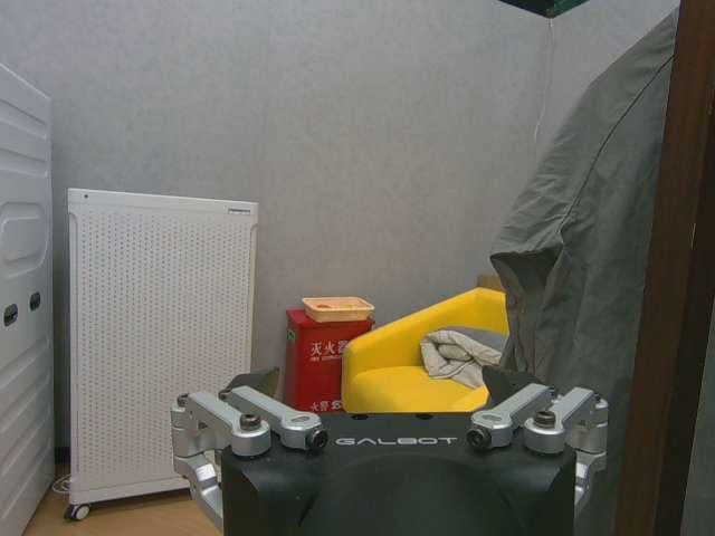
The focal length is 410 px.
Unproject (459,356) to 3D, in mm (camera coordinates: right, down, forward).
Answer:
(434, 365, 1591)

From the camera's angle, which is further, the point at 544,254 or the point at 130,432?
the point at 130,432

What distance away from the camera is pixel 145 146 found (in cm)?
144.4

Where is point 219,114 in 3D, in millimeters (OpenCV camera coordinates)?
(-487, -562, 1511)

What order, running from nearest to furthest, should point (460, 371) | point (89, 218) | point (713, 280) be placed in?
point (713, 280)
point (89, 218)
point (460, 371)

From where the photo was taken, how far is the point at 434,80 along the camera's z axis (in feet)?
5.81

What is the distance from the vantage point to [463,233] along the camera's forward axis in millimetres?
1958

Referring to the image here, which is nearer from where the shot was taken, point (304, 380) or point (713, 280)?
point (713, 280)

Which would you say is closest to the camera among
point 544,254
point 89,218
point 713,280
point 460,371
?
point 713,280

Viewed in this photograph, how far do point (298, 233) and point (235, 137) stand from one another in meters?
0.45

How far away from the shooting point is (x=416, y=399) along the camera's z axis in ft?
4.66

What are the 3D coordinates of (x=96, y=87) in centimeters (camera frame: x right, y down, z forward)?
(-86.0, -60.1, 136.2)

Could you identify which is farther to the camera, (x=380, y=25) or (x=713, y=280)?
(x=380, y=25)

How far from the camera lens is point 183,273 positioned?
1.28 m

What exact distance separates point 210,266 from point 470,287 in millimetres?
1275

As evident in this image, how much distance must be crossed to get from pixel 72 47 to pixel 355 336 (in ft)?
4.68

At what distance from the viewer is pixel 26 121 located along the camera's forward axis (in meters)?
1.07

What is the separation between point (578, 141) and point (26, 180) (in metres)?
1.32

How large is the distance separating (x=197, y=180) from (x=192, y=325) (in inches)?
22.07

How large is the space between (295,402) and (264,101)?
1.20 m

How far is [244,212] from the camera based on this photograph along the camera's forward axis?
1346mm

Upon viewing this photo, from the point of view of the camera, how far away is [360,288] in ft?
5.89

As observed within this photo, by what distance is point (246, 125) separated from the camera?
60.90 inches
